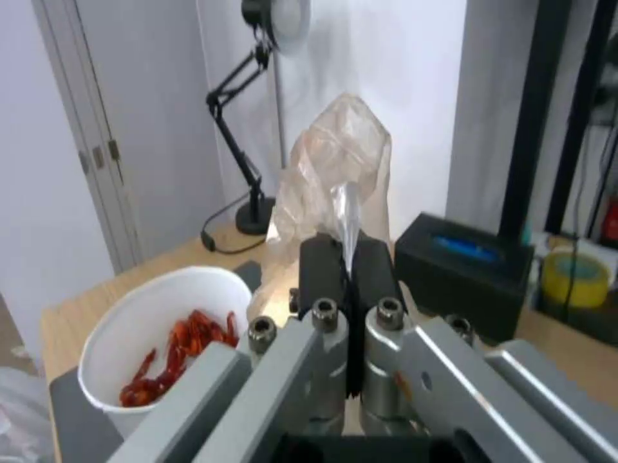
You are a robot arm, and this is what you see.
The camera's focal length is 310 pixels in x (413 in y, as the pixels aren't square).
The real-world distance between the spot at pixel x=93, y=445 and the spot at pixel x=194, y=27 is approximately 100.4 cm.
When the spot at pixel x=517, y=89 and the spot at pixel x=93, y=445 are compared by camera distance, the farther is the spot at pixel x=517, y=89.
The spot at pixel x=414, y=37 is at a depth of 59.9 cm.
